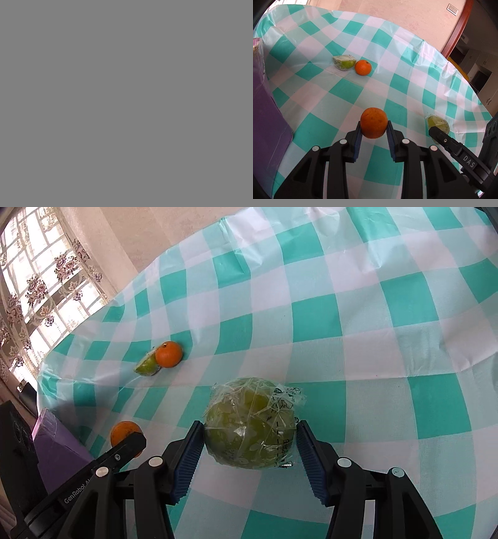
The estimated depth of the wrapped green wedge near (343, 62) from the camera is 20.3 cm.
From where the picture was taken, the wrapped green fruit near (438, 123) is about 14.1 cm away.
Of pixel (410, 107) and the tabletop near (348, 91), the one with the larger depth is pixel (410, 107).
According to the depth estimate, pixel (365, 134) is 10.5 cm from the camera.
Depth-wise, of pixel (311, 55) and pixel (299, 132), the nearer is pixel (299, 132).
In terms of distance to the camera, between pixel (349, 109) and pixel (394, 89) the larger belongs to pixel (394, 89).
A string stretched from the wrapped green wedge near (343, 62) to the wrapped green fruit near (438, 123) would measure 24.0 cm.
